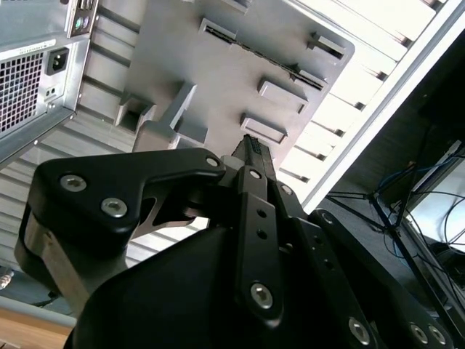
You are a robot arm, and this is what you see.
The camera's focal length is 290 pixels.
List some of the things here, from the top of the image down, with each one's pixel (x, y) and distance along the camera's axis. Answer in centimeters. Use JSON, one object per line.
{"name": "gray metal computer case", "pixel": [44, 43], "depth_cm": 23.3}
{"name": "gray plastic board", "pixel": [267, 62], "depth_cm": 31.6}

